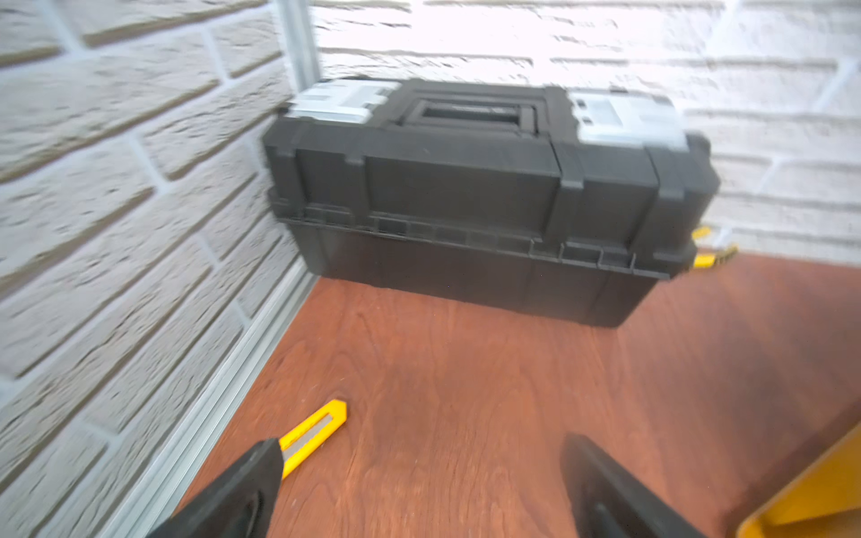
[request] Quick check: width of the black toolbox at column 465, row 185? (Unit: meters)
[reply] Approximately 0.272 meters
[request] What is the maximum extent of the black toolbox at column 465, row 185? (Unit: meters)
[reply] Approximately 0.394 meters
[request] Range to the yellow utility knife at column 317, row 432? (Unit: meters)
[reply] Approximately 0.279 meters
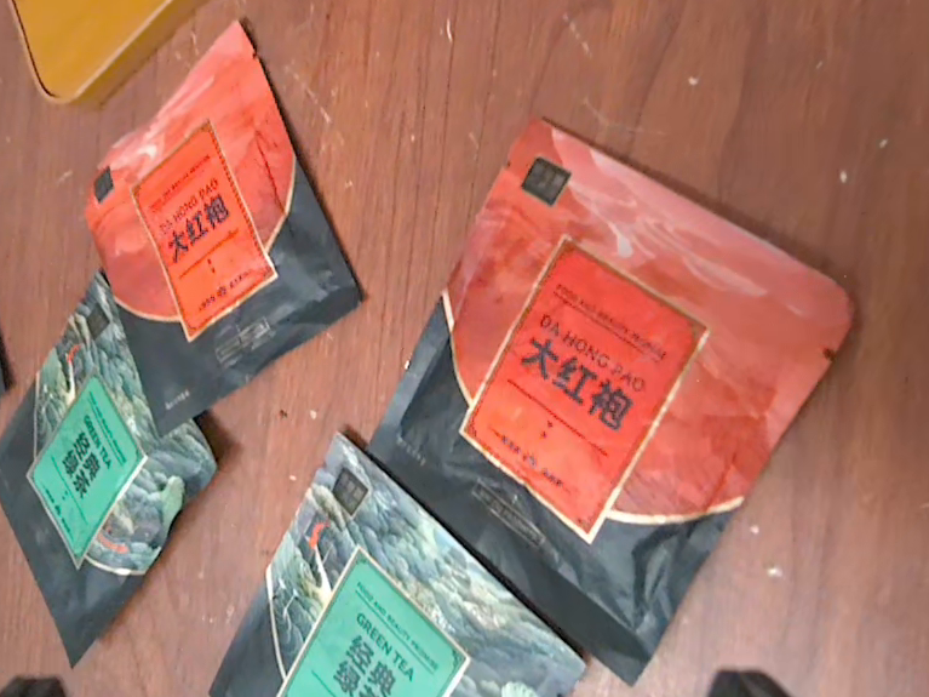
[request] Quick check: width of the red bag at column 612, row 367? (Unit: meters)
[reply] Approximately 0.079 meters
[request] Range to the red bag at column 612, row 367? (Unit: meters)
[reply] Approximately 0.181 meters
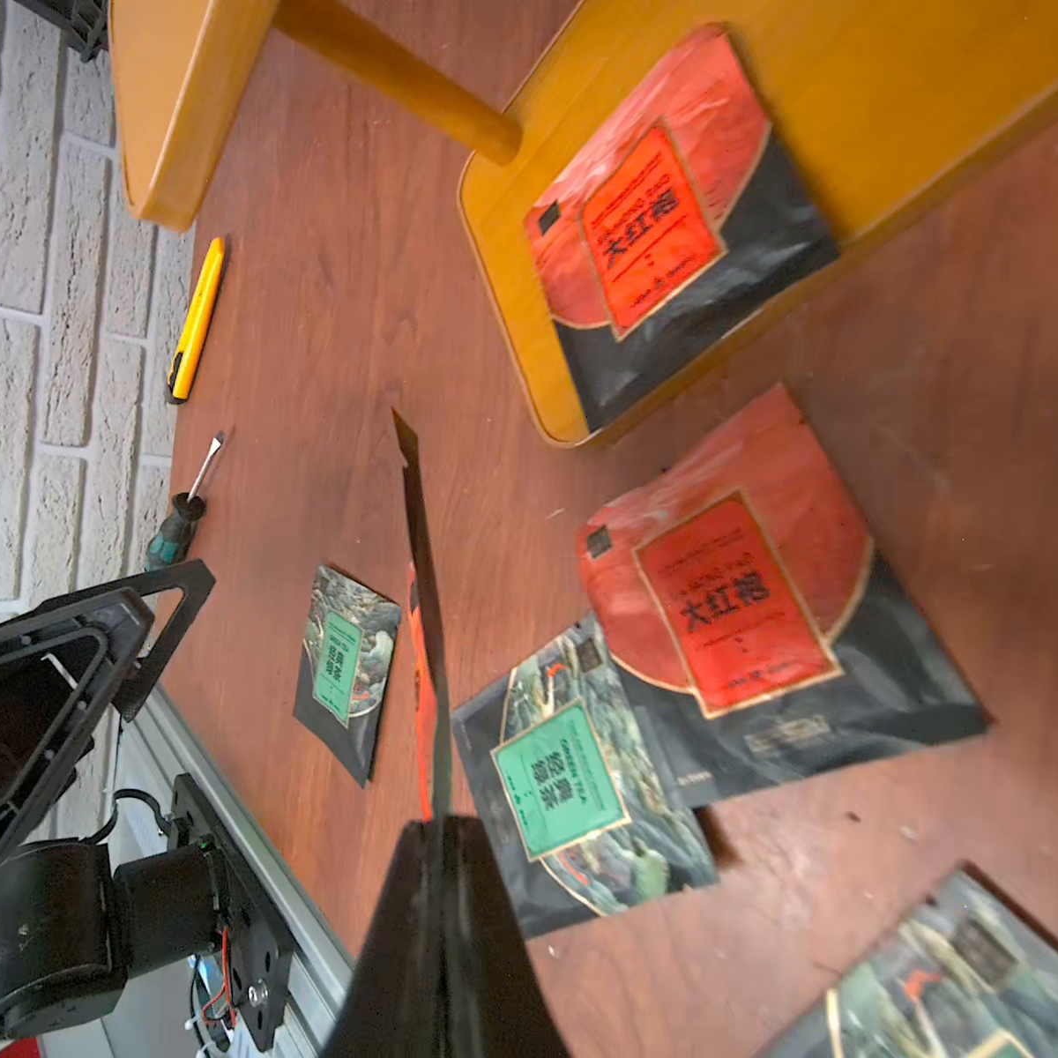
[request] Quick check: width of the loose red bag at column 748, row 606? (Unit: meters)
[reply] Approximately 0.079 meters
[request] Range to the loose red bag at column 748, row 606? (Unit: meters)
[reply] Approximately 0.164 meters
